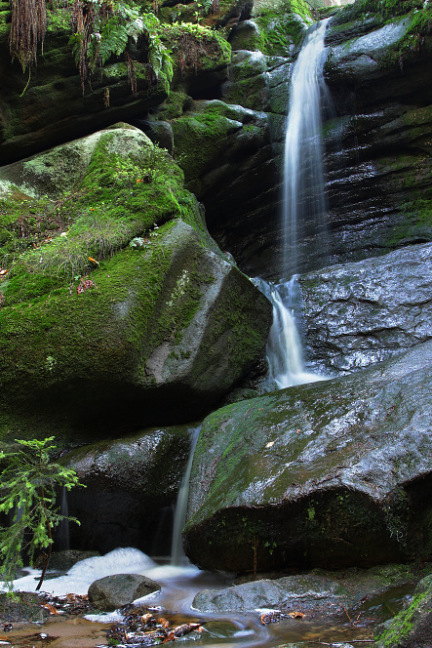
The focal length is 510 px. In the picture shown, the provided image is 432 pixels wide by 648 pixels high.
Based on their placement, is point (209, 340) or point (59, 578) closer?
point (59, 578)

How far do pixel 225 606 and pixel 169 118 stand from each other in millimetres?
9542

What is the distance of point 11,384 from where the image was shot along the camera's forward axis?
6111mm

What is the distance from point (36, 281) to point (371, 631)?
5.38 metres

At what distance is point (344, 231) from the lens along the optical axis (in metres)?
11.5

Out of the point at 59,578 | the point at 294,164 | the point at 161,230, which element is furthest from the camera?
the point at 294,164

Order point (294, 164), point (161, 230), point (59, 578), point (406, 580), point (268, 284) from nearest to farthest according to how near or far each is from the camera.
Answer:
point (406, 580) < point (59, 578) < point (161, 230) < point (268, 284) < point (294, 164)

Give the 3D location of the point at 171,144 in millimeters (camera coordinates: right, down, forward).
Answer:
(-890, -3541, 10182)

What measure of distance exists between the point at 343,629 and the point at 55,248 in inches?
220

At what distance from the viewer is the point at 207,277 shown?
23.5 ft

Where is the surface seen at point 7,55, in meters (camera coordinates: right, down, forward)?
(-3.38, -4.35, 8.34)

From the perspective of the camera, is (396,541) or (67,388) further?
(67,388)

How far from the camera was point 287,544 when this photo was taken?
445cm

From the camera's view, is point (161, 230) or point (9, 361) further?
point (161, 230)

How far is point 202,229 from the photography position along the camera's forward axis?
28.1 ft

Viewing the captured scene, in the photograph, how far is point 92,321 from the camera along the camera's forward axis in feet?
20.2

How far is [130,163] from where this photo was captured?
8.14 m

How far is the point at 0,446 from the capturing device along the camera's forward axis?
19.4 feet

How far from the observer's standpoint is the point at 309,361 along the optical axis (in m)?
8.41

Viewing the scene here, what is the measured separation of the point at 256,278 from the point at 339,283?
6.73 ft

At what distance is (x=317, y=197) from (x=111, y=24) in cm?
542

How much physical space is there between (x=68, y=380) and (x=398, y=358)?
12.6ft

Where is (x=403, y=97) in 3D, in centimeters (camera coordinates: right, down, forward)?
(406, -491, 1120)
